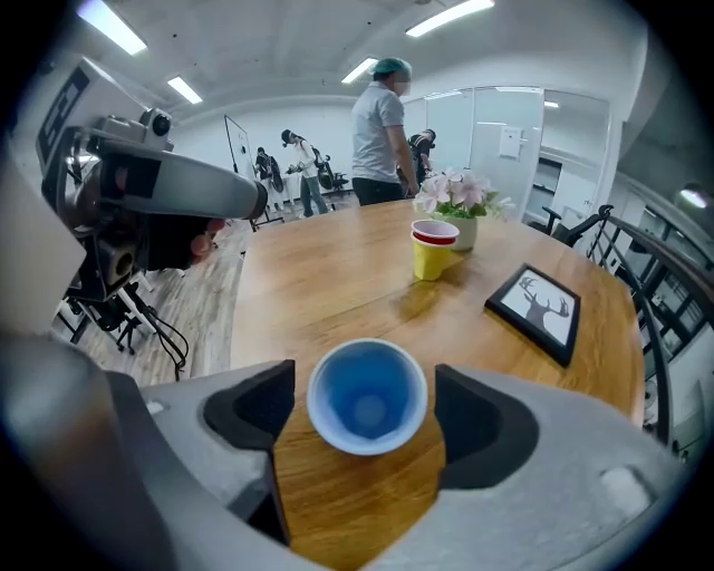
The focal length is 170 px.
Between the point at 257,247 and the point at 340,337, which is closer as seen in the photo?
the point at 340,337

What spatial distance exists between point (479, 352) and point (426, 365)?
0.073 meters

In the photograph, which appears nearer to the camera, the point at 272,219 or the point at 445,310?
the point at 445,310

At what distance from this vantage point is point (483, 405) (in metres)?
0.041

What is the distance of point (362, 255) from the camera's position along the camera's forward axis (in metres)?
0.374

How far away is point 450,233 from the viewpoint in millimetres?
261

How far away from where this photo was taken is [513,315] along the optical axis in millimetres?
199

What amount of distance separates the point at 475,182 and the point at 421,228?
149 mm

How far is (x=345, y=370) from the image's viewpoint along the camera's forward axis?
0.105 metres

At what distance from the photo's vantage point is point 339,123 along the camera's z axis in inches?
147.55

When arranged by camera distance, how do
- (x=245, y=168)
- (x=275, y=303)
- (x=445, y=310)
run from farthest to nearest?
(x=245, y=168) > (x=275, y=303) > (x=445, y=310)

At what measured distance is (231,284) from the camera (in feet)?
5.352

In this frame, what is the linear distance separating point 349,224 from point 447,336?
45.3 centimetres

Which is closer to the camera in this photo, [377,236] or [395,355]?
[395,355]

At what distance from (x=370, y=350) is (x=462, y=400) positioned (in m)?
0.065

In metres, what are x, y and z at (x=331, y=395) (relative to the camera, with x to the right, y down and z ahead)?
(-0.019, 0.075, 0.096)

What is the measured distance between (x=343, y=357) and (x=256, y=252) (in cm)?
46.0

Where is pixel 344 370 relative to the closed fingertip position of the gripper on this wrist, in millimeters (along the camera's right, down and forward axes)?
(-4, 8, -2)

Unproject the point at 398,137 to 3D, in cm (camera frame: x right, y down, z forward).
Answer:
(19.4, -73.1, 70.4)

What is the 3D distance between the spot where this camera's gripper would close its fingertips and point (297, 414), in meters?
0.108

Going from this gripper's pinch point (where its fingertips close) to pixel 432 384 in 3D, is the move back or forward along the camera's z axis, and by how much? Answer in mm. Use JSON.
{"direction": "forward", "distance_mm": 50}

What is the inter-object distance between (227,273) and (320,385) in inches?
94.92

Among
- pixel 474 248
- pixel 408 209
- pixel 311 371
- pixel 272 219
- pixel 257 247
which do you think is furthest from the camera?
pixel 272 219

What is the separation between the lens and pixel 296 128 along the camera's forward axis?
3.420m

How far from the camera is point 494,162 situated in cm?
191.9

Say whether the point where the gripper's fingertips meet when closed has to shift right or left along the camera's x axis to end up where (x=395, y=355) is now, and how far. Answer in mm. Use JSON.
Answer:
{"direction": "right", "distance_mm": 29}

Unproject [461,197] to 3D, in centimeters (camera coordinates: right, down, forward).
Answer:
(19.1, -15.7, 27.6)
